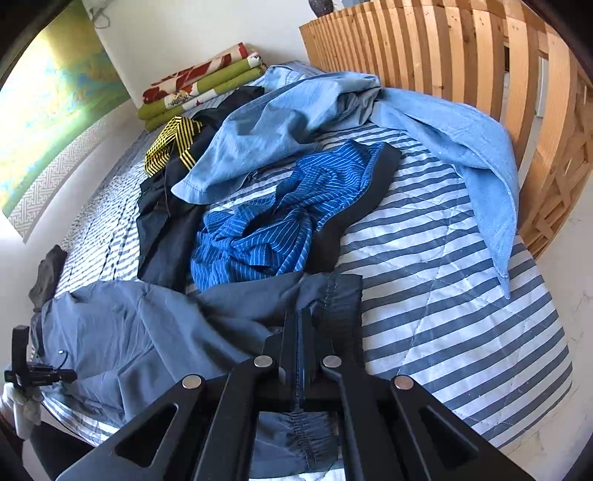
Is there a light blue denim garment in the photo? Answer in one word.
Yes
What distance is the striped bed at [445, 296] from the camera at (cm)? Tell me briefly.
16.1 centimeters, roughly.
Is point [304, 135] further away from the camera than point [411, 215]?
Yes.
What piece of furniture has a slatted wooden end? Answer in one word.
Bed
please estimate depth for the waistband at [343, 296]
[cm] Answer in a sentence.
I'd estimate 16.2 centimeters.
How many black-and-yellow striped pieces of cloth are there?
There is one black-and-yellow striped piece of cloth.
